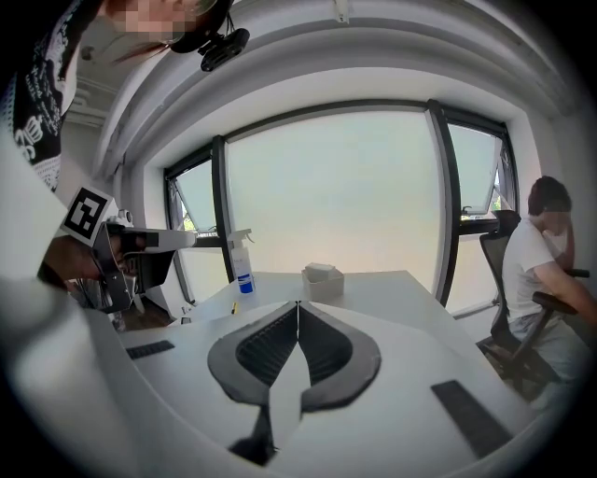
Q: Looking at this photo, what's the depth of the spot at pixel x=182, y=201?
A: approx. 56 inches
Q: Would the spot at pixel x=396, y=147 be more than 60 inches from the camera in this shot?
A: nope
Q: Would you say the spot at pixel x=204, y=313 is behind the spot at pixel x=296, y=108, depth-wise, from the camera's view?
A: nope
